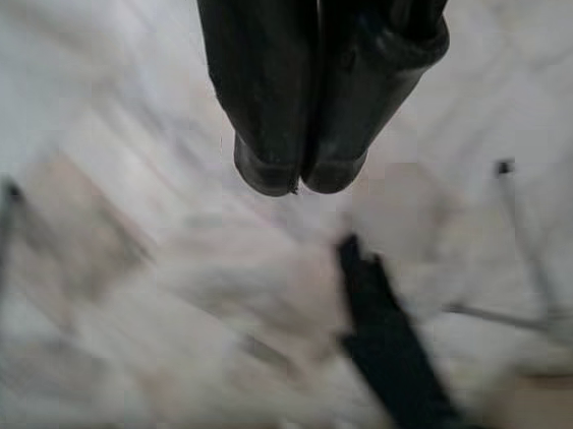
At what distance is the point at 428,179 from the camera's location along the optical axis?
0.939 metres

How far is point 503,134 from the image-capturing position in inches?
35.88

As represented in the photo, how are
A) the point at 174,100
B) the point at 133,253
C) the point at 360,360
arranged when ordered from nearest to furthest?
the point at 360,360 < the point at 174,100 < the point at 133,253

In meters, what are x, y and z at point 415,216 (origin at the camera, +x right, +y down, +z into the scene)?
(0.314, 0.004, 0.985)

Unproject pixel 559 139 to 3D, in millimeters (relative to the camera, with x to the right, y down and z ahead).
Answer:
(634, -174, 936)

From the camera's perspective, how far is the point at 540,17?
32.03 inches

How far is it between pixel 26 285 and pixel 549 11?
1274 millimetres

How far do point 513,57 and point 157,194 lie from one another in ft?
2.633

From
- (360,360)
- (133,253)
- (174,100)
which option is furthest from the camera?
(133,253)

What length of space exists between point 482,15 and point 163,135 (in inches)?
26.68

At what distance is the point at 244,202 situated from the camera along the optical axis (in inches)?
35.67

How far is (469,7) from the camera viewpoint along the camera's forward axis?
788mm

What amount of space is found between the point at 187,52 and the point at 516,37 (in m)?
0.657

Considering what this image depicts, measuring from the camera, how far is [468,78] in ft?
2.768

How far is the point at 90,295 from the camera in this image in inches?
38.34

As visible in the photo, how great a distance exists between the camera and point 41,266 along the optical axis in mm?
920

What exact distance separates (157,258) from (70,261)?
19.3cm

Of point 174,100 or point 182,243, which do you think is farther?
point 182,243

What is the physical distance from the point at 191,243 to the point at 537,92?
837mm

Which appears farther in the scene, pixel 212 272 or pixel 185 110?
pixel 212 272

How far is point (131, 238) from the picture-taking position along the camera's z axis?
91.4 cm

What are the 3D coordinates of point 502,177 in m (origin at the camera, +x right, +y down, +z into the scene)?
(0.511, -0.088, 0.957)

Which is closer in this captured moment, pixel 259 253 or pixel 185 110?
pixel 185 110
